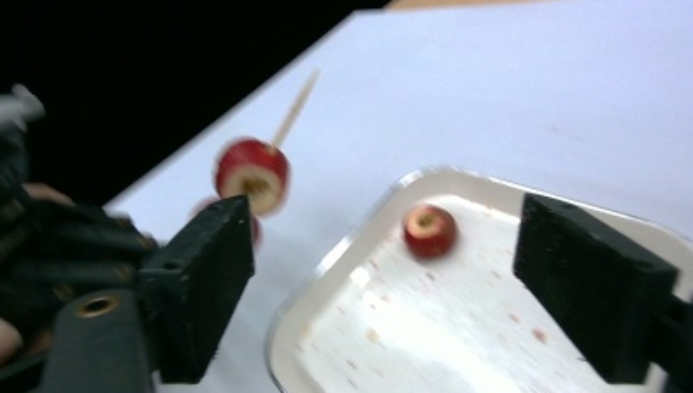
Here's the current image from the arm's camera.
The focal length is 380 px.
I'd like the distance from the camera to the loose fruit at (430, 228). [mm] 198
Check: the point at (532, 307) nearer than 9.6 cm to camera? nope
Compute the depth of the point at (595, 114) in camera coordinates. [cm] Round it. 23
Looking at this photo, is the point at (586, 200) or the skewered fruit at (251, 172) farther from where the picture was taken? point at (586, 200)
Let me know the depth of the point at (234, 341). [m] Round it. 0.23
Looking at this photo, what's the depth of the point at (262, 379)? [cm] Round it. 20
